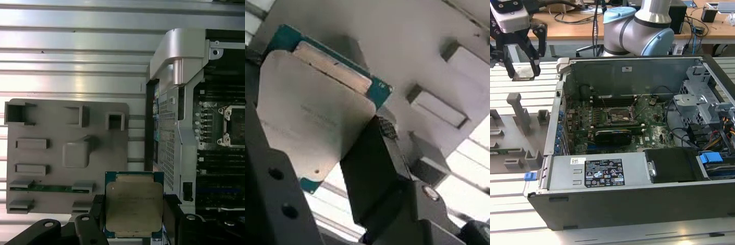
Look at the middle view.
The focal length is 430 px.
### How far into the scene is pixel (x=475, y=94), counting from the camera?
0.409 meters

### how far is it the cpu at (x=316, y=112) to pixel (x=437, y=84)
0.262 meters

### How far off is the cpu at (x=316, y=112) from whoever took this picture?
0.150 meters

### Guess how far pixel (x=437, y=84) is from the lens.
0.399 meters

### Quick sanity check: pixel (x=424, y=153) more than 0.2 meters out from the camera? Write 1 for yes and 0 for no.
1

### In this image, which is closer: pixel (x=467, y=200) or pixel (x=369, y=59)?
pixel (x=369, y=59)

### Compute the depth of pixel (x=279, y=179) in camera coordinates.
0.089 meters

